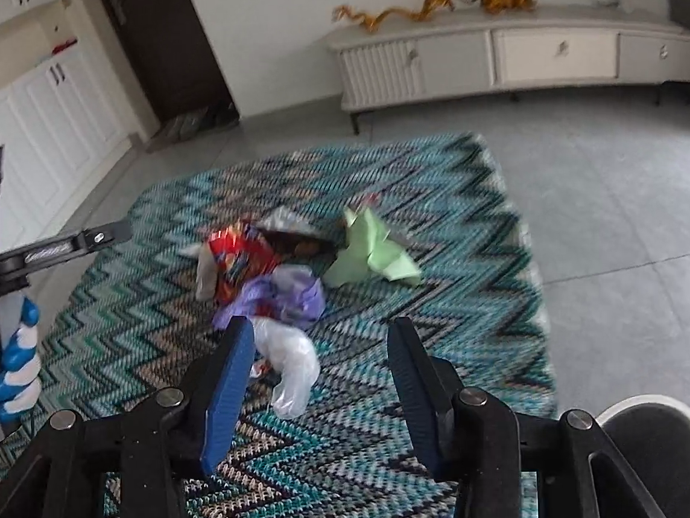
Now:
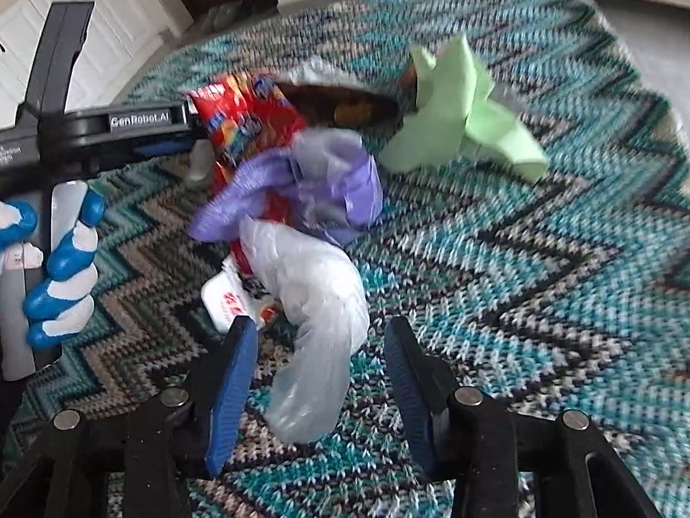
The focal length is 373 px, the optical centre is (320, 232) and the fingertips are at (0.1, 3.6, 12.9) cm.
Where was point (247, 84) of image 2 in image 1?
[240, 231]
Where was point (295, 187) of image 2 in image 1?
[275, 298]
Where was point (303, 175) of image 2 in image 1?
[278, 291]
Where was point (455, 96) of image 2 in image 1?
[364, 241]
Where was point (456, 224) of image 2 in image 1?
[368, 314]
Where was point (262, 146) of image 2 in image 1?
[251, 272]
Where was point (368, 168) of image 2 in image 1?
[315, 287]
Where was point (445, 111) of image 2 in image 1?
[358, 250]
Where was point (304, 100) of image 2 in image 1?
[275, 239]
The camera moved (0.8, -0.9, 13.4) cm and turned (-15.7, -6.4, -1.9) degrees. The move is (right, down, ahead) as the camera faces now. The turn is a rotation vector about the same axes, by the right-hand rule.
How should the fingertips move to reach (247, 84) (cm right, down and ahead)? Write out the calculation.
In image 1: (240, 231)
Lens distortion: too large to triangulate
Depth: about 20.7 cm
Right of the camera: about -4.4 cm
Down from the camera: about -8.8 cm
Offset = (right, down, depth) - fingertips = (-4.4, -8.8, 20.7) - (0.1, 3.6, 12.9) = (-4.5, -12.4, 7.8) cm
Would closing now pinch that exact spot? no
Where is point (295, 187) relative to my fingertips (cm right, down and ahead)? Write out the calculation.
In image 1: (275, 298)
Lens distortion: too large to triangulate
Depth: about 16.9 cm
Right of the camera = (x - centre x) * depth / focal length = (295 - 320) * 16.9 / 373 = -1.1 cm
Down from the camera = (y - centre y) * depth / focal length = (187 - 232) * 16.9 / 373 = -2.0 cm
Offset = (right, down, depth) - fingertips = (-1.1, -2.0, 16.9) - (0.1, 3.6, 12.9) = (-1.2, -5.6, 4.0) cm
Would closing now pinch that exact spot? no
